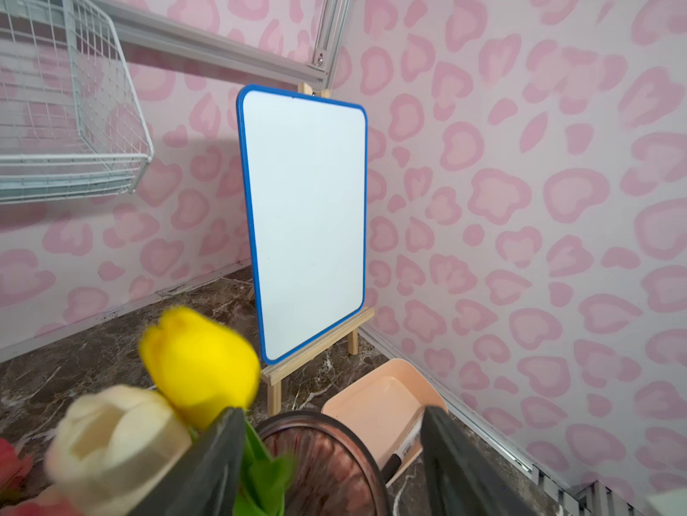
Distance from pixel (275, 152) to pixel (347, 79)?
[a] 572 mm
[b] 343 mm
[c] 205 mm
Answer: [b]
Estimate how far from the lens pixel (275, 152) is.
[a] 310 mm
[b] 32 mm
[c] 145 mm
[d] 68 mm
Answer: [a]
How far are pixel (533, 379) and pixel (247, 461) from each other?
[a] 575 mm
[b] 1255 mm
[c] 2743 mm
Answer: [a]
